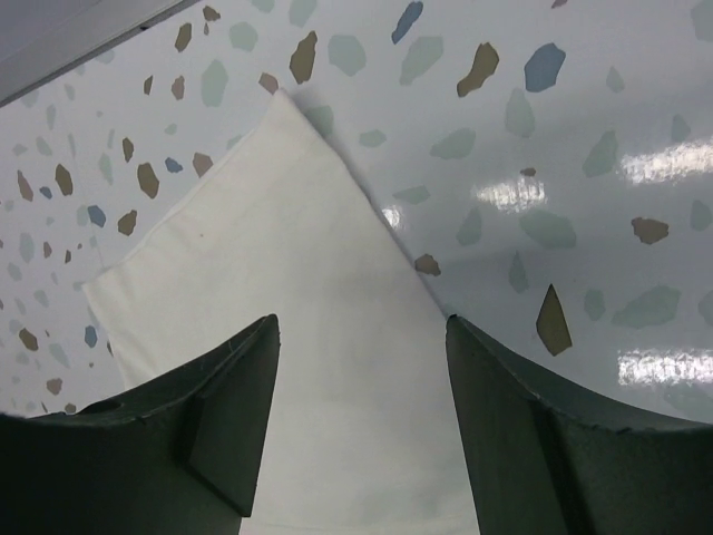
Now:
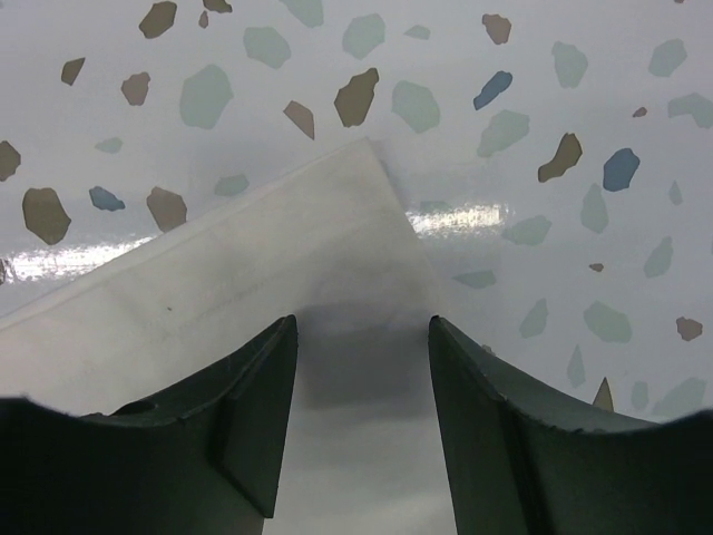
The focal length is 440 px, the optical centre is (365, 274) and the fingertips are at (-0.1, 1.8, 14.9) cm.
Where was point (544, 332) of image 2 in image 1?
[481, 240]
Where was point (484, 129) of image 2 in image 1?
[403, 60]
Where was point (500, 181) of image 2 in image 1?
[423, 103]
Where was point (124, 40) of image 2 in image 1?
[168, 57]
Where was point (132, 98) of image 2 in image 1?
[177, 95]
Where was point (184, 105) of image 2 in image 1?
[203, 92]
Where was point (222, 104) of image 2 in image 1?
[223, 86]
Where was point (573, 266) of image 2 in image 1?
[503, 174]
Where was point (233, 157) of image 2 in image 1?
[233, 123]
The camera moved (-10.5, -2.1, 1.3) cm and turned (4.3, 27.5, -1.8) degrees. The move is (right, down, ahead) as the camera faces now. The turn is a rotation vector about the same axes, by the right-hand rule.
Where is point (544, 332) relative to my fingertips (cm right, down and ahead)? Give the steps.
Same point in image 1: (481, 240)
Lens distortion: small
With the camera's turn undone = (481, 240) rotated by (-4.3, -27.5, 1.8) degrees = (266, 274)
Shift in x = 266 − 544 = -278 px
Pixels from centre = 266 − 365 = -99 px
Depth = (focal length × move right − pixels from centre × move ahead) ÷ shift = (440 × (-10.5) − (-99) × 1.3) ÷ (-278) = (-4620 − (-128.7)) ÷ (-278) = -4491.3 ÷ (-278) = 16.2 cm
Right of the camera = (x − centre x) × depth ÷ focal length = (544 − 365) × 16.2 ÷ 440 = 6.6 cm
Down from the camera = (y − centre y) × depth ÷ focal length = (332 − 274) × 16.2 ÷ 440 = 2.1 cm
From the fingertips = (right, down, depth) − fingertips = (6.6, 2.1, 16.2) − (-0.1, 1.8, 14.9) = (6.7, 0.3, 1.3) cm
Would the fingertips close on that exact spot? no
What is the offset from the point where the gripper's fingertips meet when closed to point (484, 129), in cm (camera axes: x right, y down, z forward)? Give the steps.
Same point in image 1: (403, 60)
Lens distortion: small
With the camera's turn undone = (403, 60) rotated by (-4.3, -27.5, 1.8) degrees = (191, 84)
Shift in x = 191 − 484 = -293 px
Pixels from centre = 191 − 365 = -174 px
Depth = (focal length × move right − pixels from centre × move ahead) ÷ shift = (440 × (-10.5) − (-174) × 1.3) ÷ (-293) = (-4620 − (-226.2)) ÷ (-293) = -4393.8 ÷ (-293) = 15.0 cm
Right of the camera = (x − centre x) × depth ÷ focal length = (484 − 365) × 15.0 ÷ 440 = 4.1 cm
Down from the camera = (y − centre y) × depth ÷ focal length = (129 − 274) × 15.0 ÷ 440 = -4.9 cm
From the fingertips = (right, down, depth) − fingertips = (4.1, -4.9, 15.0) − (-0.1, 1.8, 14.9) = (4.2, -6.7, 0.1) cm
Would the fingertips close on that exact spot? no
